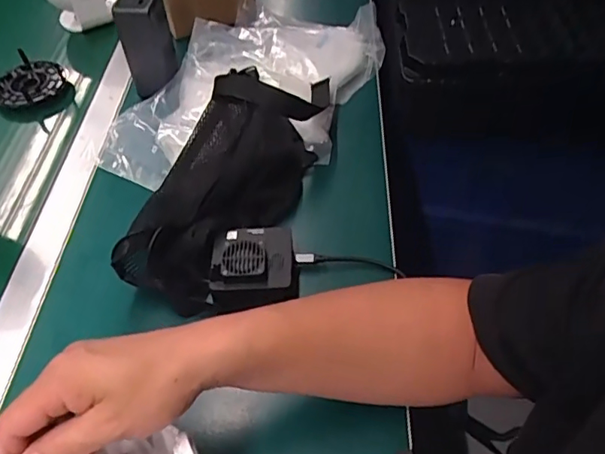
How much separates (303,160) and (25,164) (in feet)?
1.205

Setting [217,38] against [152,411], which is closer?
[152,411]

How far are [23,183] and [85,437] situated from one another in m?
0.480

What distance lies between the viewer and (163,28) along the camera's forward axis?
2.015ft

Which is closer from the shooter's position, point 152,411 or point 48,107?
point 152,411

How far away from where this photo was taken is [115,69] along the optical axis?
26.23 inches

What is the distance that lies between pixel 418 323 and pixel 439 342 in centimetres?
2.0

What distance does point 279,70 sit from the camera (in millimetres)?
650

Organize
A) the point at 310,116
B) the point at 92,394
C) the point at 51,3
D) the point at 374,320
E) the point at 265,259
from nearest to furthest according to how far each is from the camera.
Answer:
the point at 92,394
the point at 374,320
the point at 265,259
the point at 310,116
the point at 51,3

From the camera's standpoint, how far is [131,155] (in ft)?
2.006

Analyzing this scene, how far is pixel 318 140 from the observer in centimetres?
61.9

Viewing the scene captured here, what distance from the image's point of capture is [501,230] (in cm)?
112.9

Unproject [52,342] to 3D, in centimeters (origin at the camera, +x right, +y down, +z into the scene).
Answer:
(-24.7, 11.4, 53.0)

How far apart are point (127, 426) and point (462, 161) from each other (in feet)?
2.977

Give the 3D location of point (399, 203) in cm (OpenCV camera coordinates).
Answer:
(20.7, -5.1, 114.7)

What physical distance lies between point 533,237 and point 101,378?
3.492 ft

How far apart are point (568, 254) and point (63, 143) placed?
103.9cm

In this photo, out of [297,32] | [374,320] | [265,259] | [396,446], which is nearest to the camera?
[374,320]

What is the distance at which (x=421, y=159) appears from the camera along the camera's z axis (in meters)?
1.049

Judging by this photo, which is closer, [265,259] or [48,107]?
[265,259]

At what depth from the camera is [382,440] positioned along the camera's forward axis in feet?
1.404

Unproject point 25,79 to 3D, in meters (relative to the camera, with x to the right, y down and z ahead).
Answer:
(-0.359, -0.192, 0.697)

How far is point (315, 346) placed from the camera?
0.361m
